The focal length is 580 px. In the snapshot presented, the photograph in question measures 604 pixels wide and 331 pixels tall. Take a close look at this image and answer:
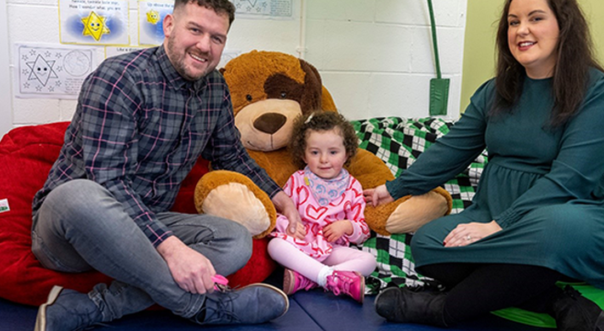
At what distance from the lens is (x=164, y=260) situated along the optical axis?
1.28 m

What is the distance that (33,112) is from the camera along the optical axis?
2042mm

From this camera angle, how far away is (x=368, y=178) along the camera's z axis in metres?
1.92

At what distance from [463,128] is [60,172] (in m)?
1.07

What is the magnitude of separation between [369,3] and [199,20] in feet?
3.88

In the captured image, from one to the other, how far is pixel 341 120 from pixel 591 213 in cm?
80

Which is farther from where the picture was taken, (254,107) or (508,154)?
(254,107)

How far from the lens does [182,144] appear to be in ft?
4.96

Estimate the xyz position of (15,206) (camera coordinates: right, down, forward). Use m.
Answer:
(-0.78, 0.11, 1.59)

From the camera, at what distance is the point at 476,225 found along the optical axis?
4.62 ft

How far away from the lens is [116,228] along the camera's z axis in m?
1.23

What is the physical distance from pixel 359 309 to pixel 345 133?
0.57 meters

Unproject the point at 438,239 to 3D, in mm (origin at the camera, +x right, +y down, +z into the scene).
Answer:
(353, 192, 1499)

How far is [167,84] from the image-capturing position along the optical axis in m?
1.45

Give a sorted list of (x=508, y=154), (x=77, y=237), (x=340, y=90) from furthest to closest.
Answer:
(x=340, y=90)
(x=508, y=154)
(x=77, y=237)

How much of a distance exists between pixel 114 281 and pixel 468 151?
1010 millimetres

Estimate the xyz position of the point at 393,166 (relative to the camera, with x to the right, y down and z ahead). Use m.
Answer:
(0.33, 0.00, 2.08)

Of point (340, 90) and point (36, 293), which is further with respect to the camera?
point (340, 90)

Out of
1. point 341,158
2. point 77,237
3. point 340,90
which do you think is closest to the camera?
point 77,237

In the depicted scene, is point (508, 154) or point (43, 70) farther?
point (43, 70)

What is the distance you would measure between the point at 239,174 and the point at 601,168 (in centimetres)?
94

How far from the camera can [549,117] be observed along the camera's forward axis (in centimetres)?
140

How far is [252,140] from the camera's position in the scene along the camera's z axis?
6.26ft
